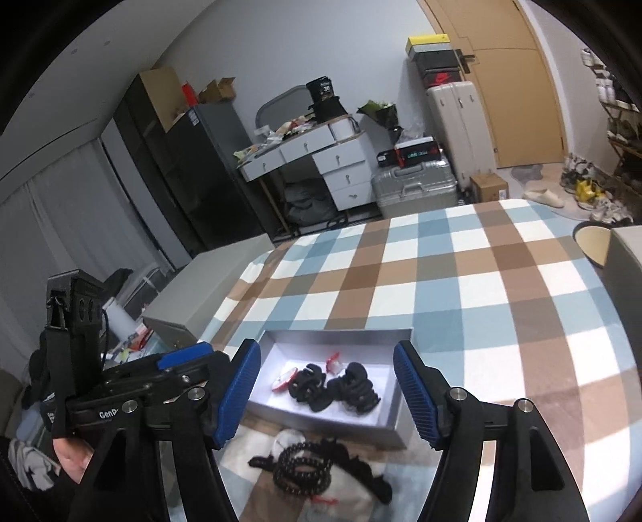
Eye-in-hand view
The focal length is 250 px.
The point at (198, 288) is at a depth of 58 cm.
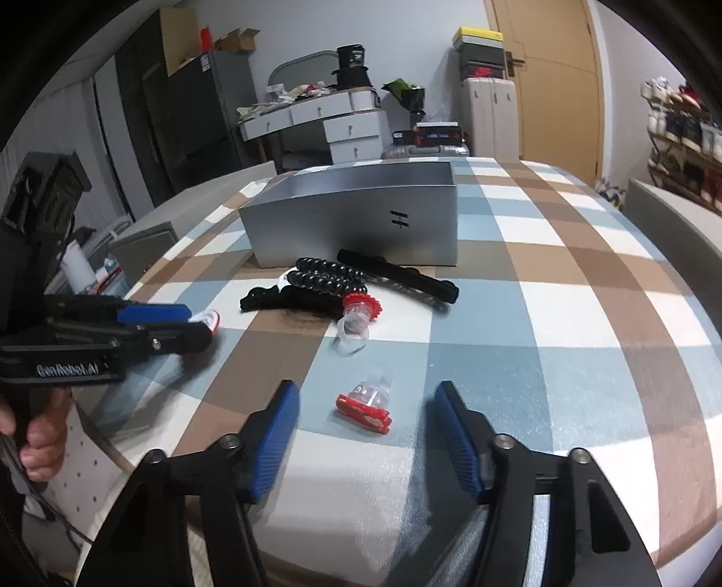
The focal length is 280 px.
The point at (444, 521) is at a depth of 8 cm.
